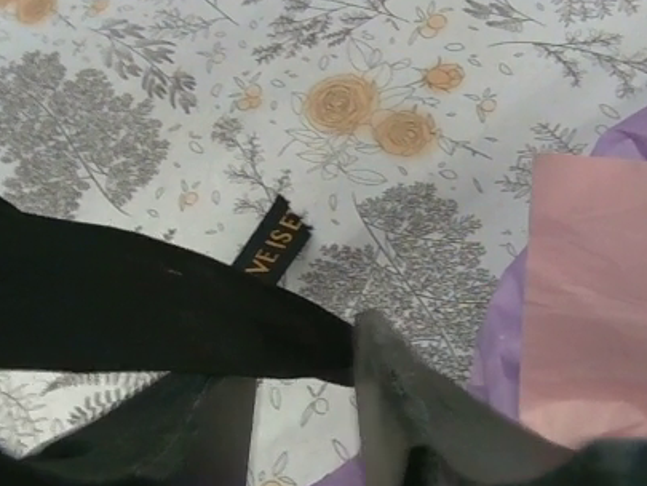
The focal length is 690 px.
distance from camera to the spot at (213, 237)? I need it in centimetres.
About 34.7 centimetres from the camera.

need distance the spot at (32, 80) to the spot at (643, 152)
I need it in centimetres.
Looks like 35.4 centimetres.

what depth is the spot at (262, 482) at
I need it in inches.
It's 11.3 inches away.

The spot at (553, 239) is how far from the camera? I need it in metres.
Maybe 0.168 metres.

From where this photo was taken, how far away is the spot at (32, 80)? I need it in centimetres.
Depth: 42.8 centimetres.

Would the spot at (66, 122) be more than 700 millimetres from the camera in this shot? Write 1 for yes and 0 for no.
0

